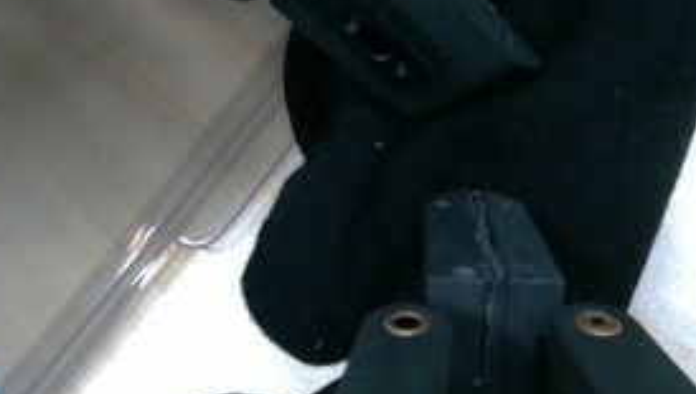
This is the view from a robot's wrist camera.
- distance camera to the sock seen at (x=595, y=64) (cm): 10.1
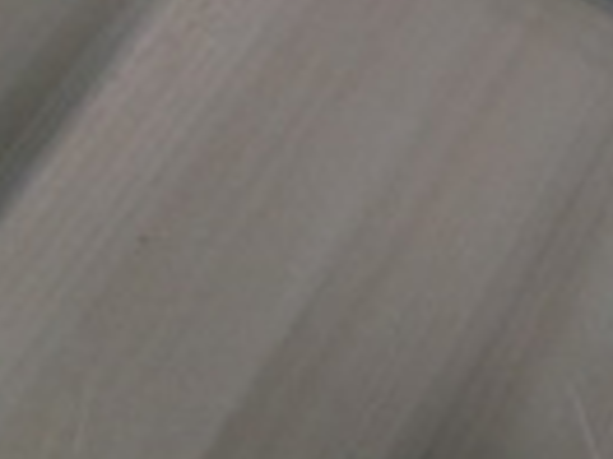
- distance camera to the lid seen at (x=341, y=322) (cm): 15.4
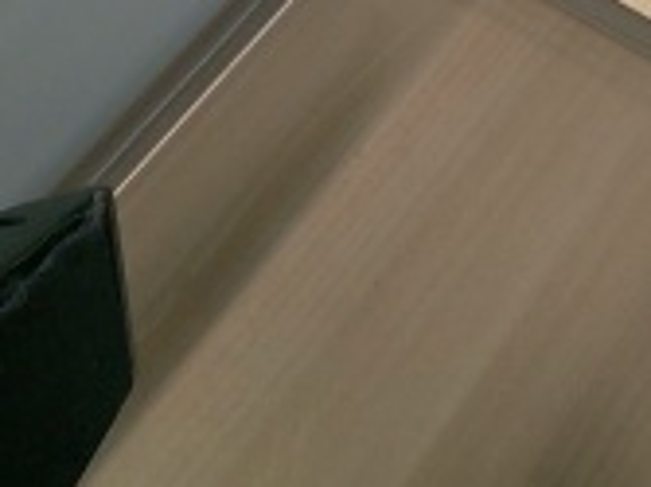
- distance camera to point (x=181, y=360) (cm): 16.8
